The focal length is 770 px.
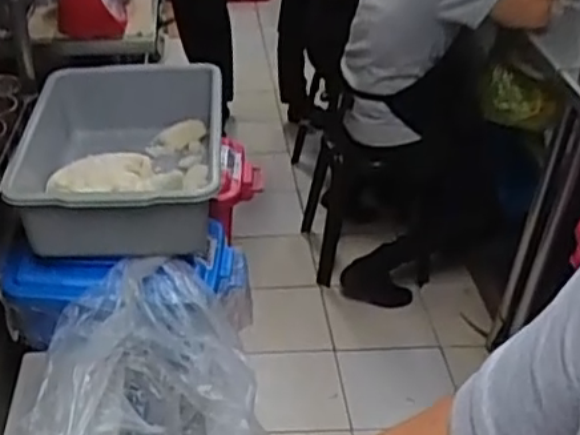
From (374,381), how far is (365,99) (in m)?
0.764

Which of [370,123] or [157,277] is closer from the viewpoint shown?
[157,277]

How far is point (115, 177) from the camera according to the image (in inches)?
67.29

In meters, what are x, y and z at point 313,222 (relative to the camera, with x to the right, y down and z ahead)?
(0.073, 0.022, 2.632)

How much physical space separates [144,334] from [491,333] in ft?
3.790

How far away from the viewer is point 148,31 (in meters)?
1.956

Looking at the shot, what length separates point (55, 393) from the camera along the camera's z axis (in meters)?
1.380

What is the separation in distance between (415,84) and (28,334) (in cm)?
115.5

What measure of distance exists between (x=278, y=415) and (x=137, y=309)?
64.6 centimetres

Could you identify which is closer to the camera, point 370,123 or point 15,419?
point 15,419

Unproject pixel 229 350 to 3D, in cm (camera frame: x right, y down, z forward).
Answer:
(-12.1, 26.5, 150.7)

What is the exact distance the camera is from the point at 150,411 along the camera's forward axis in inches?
56.83

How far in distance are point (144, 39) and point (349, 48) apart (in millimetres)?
543

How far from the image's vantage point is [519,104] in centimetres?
200.4

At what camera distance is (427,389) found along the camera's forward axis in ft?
6.939

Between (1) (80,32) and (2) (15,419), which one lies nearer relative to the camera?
(2) (15,419)

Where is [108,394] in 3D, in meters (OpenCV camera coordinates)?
(-0.343, 0.334, 1.395)

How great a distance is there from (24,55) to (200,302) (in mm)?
884

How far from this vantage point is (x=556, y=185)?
5.646ft

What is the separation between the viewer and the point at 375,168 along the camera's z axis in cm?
233.7

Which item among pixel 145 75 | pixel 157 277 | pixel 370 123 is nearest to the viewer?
pixel 157 277

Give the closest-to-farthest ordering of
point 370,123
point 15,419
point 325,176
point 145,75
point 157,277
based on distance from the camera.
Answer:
point 15,419, point 157,277, point 145,75, point 370,123, point 325,176

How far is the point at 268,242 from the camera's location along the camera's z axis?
102.39 inches
